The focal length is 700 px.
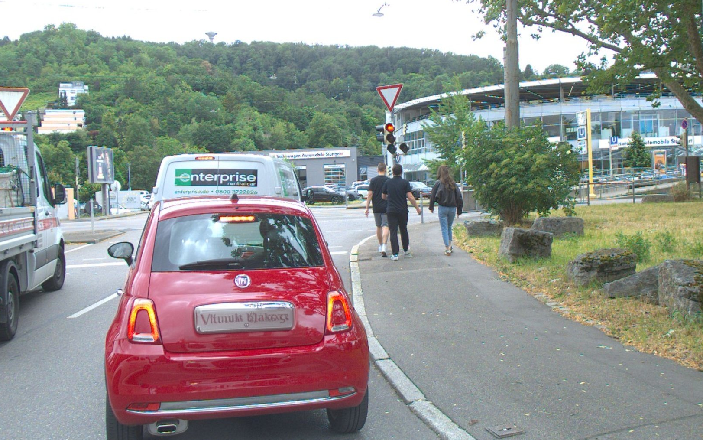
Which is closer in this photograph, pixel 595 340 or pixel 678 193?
pixel 595 340

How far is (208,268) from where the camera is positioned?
13.5ft

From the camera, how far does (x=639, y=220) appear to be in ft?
60.8

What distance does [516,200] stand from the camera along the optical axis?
713 inches

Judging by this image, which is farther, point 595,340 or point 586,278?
point 586,278

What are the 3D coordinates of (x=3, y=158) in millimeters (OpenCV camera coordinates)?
(-4314, -724, 8637)

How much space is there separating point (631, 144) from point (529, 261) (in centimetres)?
6761

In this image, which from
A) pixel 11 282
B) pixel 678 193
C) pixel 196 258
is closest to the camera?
pixel 196 258

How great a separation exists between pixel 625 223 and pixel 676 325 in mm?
12306

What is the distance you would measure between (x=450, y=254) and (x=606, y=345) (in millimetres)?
7036

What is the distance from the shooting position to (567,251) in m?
12.3

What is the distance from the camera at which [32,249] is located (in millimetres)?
8504

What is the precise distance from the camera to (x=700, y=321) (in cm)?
648

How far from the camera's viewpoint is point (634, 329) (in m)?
6.86

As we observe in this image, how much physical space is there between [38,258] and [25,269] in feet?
0.70

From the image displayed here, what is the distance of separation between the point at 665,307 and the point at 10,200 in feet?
23.9

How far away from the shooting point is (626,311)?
748 cm

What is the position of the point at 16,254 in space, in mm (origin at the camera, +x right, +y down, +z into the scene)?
(-3557, 347, 7420)

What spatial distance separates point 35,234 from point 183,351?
18.3ft

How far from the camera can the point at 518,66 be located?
20659mm

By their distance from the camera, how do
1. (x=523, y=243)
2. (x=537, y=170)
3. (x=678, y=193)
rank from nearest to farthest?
(x=523, y=243) → (x=537, y=170) → (x=678, y=193)

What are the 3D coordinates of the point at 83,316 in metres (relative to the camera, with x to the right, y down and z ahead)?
(-3.38, 1.16, 8.84)

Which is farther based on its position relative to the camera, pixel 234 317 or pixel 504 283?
pixel 504 283
